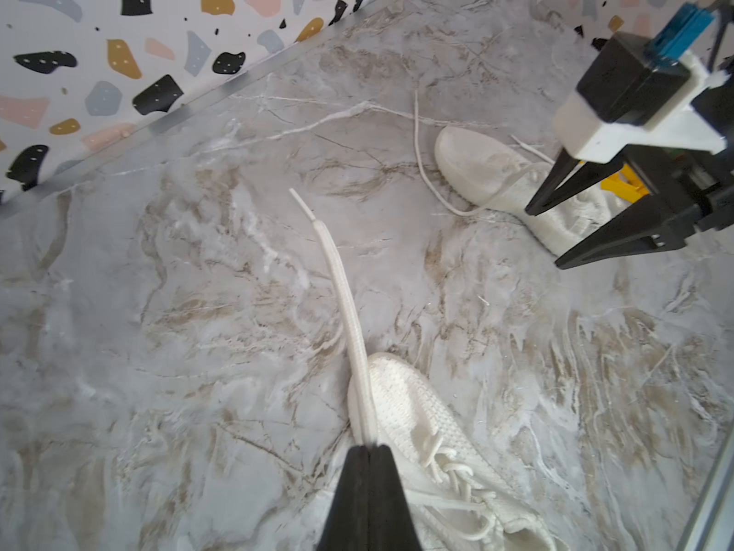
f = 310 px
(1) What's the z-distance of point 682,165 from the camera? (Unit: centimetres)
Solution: 18.8 cm.
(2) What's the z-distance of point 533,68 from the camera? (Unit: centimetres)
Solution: 51.0 cm.
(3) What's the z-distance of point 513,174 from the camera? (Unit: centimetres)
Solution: 40.1 cm.
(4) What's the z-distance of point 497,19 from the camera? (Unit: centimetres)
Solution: 53.4 cm.
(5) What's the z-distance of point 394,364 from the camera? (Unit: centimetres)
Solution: 29.5 cm.
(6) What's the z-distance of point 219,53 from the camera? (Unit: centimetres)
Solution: 39.2 cm.
